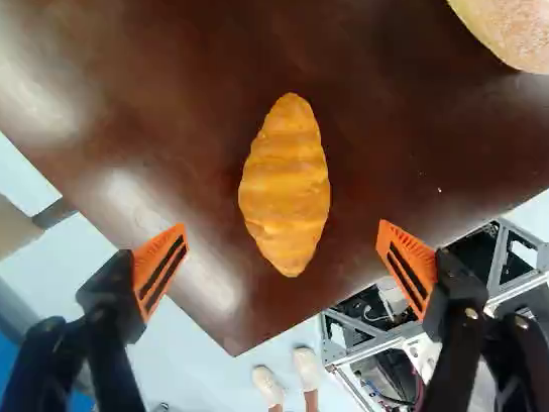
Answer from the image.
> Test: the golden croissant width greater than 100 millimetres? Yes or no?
no
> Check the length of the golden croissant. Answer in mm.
roughly 118 millimetres
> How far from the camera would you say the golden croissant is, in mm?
roughly 159 millimetres
